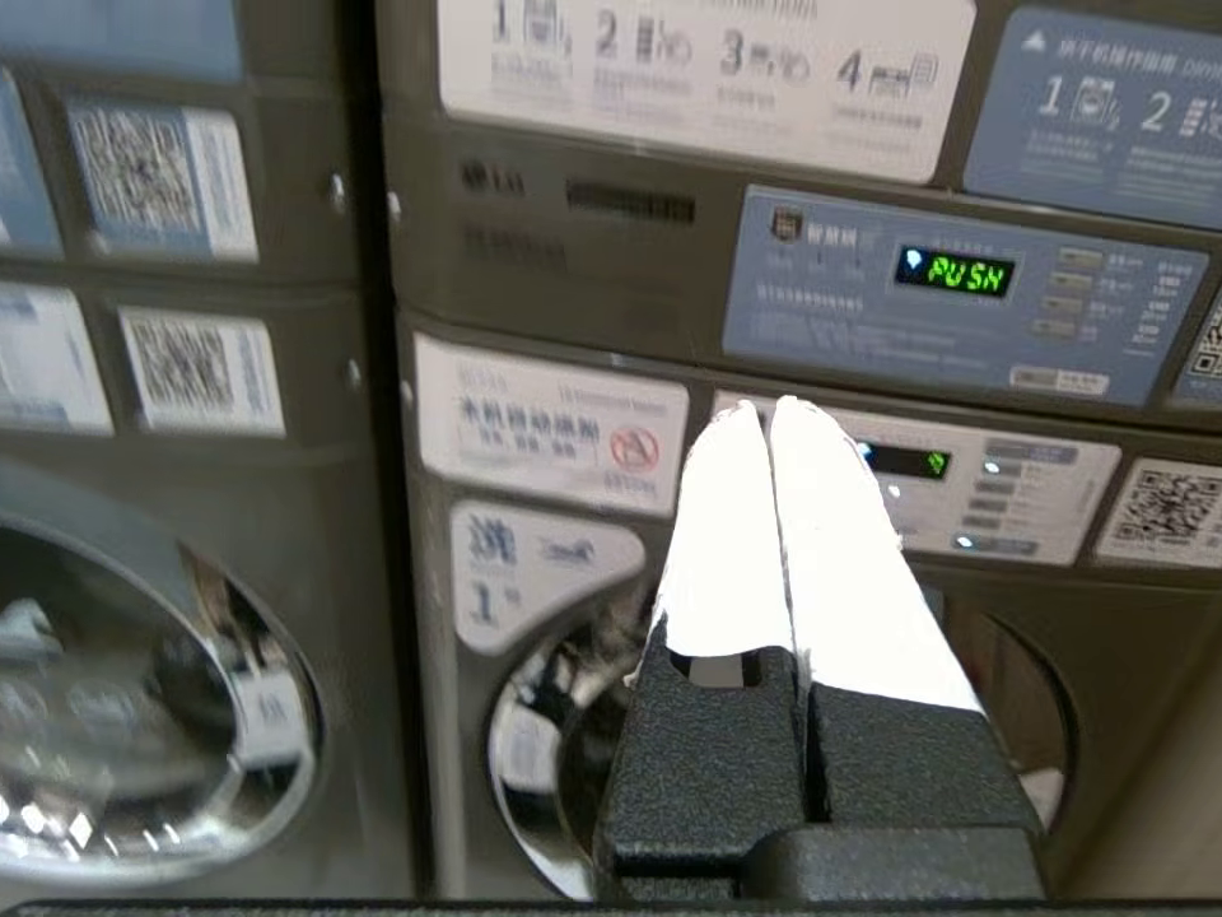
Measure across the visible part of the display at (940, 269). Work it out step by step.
True span: about 6.7 cm
Endpoints: (899, 264), (1010, 280)
Span in the image = sqrt((1010 - 899)^2 + (280 - 264)^2) = 112 px
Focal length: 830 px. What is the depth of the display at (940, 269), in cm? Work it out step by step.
Distance from the camera = focal length * true span / span in the image = 830 * 6.7 / 112 = 49.7 cm
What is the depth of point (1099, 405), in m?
0.534
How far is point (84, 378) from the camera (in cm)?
57.1
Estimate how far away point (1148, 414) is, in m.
0.540
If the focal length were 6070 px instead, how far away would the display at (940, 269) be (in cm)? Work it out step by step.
Distance from the camera = focal length * true span / span in the image = 6070 * 6.7 / 112 = 363.1 cm
